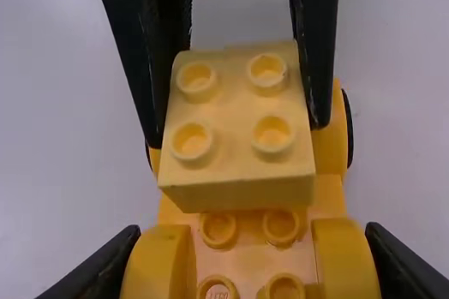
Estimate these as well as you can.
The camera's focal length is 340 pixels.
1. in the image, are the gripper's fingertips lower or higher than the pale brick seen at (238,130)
lower
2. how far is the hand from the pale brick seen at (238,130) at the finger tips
3.8 cm
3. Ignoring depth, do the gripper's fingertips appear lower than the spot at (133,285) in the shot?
no
